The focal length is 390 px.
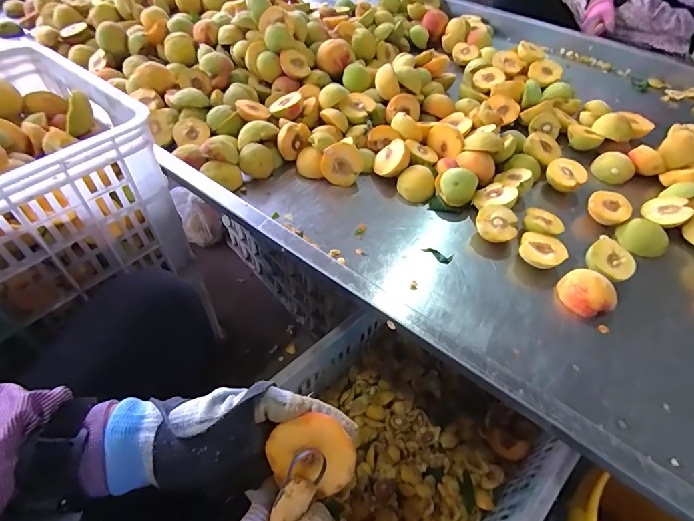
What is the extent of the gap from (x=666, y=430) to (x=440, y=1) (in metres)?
1.220

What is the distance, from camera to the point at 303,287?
83.4cm

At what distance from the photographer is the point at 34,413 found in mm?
273

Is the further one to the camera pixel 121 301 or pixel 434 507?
pixel 434 507

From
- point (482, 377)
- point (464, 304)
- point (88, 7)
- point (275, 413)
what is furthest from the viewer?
point (88, 7)

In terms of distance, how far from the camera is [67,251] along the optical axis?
50.6 cm

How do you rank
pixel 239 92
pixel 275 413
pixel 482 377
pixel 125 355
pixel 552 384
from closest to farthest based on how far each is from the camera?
pixel 275 413 → pixel 482 377 → pixel 552 384 → pixel 125 355 → pixel 239 92

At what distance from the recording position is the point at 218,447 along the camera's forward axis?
0.912 ft

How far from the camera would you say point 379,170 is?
664 millimetres

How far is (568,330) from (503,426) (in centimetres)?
32.4

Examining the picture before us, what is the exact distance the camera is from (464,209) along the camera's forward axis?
25.09 inches

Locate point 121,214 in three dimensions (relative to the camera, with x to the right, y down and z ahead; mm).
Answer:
(-307, -62, 527)

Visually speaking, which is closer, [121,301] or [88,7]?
[121,301]

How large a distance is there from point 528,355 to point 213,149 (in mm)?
542

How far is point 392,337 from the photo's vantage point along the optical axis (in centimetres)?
80.1

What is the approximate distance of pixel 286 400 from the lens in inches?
11.72

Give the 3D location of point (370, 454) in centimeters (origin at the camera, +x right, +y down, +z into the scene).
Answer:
(3.9, 32.6, 65.2)

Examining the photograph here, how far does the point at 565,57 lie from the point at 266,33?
2.632 feet

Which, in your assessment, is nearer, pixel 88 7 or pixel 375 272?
pixel 375 272

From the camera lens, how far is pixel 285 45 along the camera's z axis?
2.554ft

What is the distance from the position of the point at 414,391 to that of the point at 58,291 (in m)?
0.585

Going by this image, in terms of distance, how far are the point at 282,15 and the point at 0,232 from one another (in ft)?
2.114

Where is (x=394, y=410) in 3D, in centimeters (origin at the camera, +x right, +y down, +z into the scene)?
(8.7, 27.3, 70.6)
